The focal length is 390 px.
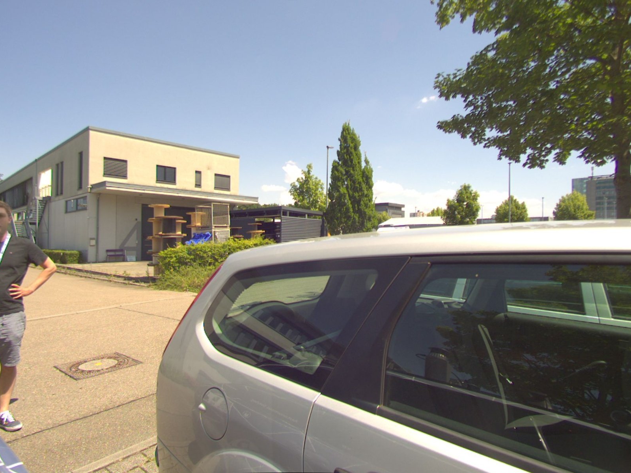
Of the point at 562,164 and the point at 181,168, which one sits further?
the point at 181,168

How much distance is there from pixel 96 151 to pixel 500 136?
84.2ft

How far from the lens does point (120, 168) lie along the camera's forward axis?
1273 inches

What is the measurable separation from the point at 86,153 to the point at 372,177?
65.1ft

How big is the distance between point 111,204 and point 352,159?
17234mm

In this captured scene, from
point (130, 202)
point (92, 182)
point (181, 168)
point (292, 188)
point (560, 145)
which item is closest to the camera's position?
point (560, 145)

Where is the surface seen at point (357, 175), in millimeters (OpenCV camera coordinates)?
(2804, -3998, 26864)

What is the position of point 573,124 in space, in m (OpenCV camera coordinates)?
(5.07, -2.14, 8.04)

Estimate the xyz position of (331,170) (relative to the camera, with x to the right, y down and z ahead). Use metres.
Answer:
(1.05, -4.55, 27.97)

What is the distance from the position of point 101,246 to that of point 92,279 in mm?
10843

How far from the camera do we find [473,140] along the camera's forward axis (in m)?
10.9

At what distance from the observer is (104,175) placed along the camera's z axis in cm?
2689

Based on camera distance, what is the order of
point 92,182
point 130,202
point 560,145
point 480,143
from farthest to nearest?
point 130,202 > point 92,182 > point 480,143 > point 560,145

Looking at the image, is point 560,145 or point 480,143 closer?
point 560,145

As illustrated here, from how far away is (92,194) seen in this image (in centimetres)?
2619

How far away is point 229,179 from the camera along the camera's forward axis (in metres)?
34.4

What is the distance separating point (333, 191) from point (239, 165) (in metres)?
11.6

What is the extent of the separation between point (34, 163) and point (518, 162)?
140ft

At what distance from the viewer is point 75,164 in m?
28.2

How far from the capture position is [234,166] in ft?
114

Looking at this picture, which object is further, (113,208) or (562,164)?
(113,208)

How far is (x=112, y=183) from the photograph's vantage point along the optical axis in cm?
2431

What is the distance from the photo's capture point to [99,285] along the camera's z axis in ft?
46.9
